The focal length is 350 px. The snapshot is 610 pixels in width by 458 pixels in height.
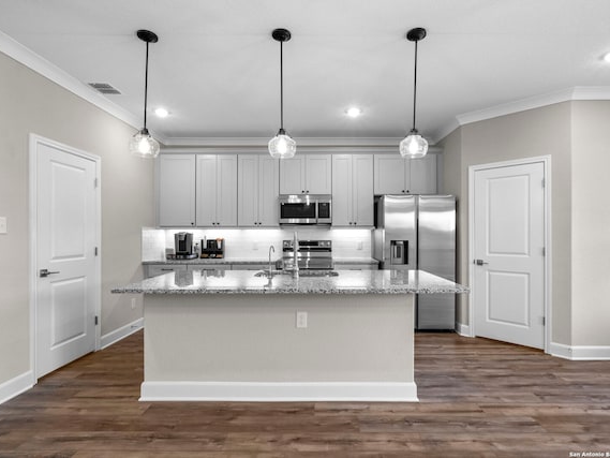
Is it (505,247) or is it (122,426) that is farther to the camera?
(505,247)

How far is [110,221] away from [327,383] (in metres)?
2.97

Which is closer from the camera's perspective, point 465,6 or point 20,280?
point 465,6

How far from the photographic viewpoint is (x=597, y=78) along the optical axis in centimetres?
314

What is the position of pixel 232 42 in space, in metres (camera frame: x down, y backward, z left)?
(-1.41, -2.66, 0.55)

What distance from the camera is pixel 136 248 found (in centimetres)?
455

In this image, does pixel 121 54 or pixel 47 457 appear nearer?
pixel 47 457

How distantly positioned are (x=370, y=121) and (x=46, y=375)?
424 cm

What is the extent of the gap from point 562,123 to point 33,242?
5010 mm

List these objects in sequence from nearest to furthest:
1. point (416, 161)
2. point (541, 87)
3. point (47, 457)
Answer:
point (47, 457) → point (541, 87) → point (416, 161)

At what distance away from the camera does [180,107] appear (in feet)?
13.2

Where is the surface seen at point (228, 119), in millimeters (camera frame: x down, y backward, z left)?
(-1364, -4400, 943)

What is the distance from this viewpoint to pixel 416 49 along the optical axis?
262 cm

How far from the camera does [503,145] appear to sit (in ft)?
12.8

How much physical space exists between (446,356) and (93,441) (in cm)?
303

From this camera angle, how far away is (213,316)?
2.67 meters

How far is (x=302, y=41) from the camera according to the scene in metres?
2.62

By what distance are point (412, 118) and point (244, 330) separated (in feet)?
10.4

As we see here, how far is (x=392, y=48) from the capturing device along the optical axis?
2.70 metres

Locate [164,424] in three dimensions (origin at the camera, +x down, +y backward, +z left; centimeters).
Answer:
(129, -235, 92)

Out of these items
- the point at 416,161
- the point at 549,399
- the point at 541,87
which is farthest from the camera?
the point at 416,161

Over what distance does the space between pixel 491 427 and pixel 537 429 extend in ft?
0.94

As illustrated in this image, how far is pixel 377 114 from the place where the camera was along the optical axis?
13.5 feet
